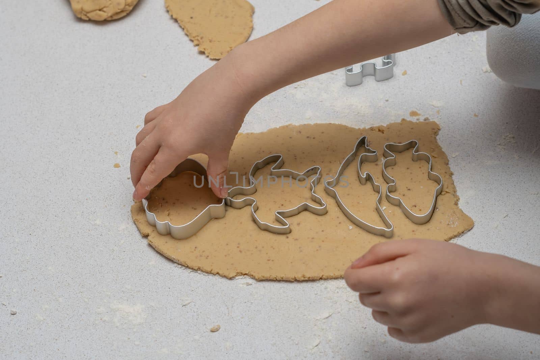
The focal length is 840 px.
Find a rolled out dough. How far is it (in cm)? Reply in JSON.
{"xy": [309, 231], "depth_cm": 64.1}
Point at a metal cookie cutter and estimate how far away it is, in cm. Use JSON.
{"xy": [362, 179], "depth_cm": 66.3}
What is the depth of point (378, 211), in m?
0.643
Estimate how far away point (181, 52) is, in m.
0.806
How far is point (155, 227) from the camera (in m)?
0.652
